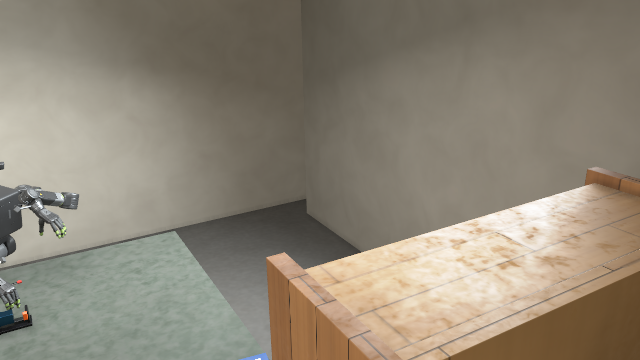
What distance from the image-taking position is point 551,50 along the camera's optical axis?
257.7cm

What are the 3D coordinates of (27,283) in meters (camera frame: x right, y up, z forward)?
(-1.473, -0.521, 2.630)

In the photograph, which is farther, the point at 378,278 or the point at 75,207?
the point at 75,207

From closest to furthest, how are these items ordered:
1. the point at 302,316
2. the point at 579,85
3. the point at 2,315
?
the point at 302,316, the point at 2,315, the point at 579,85

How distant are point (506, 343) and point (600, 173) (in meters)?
1.038

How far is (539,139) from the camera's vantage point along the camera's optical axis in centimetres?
273.4

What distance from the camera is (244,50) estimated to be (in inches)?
192.78

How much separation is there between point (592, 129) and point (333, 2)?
7.912 ft

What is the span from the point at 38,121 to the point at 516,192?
11.958 ft

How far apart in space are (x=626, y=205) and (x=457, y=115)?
170.9 centimetres

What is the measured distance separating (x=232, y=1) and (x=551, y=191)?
327.1 centimetres

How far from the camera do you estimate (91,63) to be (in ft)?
14.042

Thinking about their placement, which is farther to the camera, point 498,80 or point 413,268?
point 498,80

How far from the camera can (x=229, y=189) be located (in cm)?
523.3

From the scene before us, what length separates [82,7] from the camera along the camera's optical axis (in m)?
4.133

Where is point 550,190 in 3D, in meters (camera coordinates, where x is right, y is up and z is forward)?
(1.206, -0.055, 2.733)

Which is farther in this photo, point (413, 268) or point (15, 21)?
point (15, 21)

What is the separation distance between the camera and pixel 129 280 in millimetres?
2640

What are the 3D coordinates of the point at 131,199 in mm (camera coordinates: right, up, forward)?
(-1721, -178, 4768)

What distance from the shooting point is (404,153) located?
3757mm

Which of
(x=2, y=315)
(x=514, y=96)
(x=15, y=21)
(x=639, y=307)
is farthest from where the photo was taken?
(x=15, y=21)

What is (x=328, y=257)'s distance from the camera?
4.458 metres

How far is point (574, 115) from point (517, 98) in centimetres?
34.7
